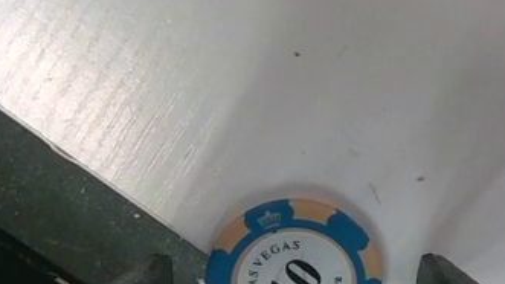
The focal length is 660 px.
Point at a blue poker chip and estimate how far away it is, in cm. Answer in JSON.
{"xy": [293, 267], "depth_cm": 14.7}
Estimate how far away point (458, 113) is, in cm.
13.9
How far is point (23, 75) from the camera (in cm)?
13.5
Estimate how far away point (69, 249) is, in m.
0.158
